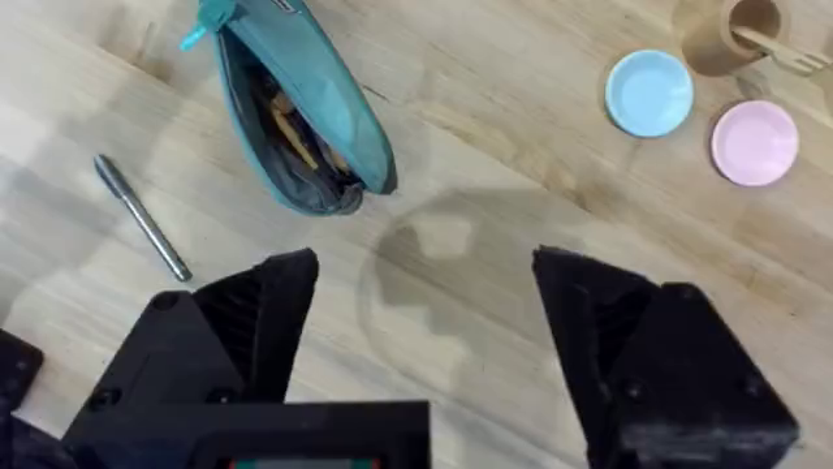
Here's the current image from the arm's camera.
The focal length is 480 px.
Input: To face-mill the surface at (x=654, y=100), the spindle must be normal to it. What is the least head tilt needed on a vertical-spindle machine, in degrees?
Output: 3 deg
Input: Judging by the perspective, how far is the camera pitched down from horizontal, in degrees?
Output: 86 deg
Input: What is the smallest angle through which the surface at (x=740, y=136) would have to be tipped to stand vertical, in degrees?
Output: 87 deg
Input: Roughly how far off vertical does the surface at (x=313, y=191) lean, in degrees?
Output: 36 deg
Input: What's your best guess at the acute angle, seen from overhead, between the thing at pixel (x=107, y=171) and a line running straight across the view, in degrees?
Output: 55 deg
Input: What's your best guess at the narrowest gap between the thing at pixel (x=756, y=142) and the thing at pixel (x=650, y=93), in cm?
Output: 3 cm
